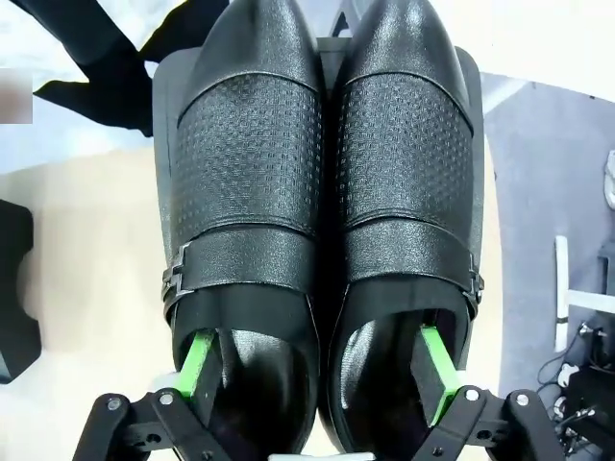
depth from camera for the point at (563, 367)
Reply in plain English.

About 1121 mm from the camera.

Now find how far the point at (155, 251) is from the point at (511, 107). Reply in plain English.

Somewhere around 1417 mm.

How far back from the lens is the point at (155, 251)? Reply in plain English.

About 301 mm.

Is the point at (583, 182) farther from the camera than the point at (133, 370), or is it the other way around? Reply in plain English.

The point at (583, 182), I'd say.

What depth does the camera see the point at (511, 107) at? Reply in plain English.

1180 mm.

Find the distance between the point at (557, 166) and the camera. Reply in plain English.

The point at (557, 166) sits about 1183 mm away.

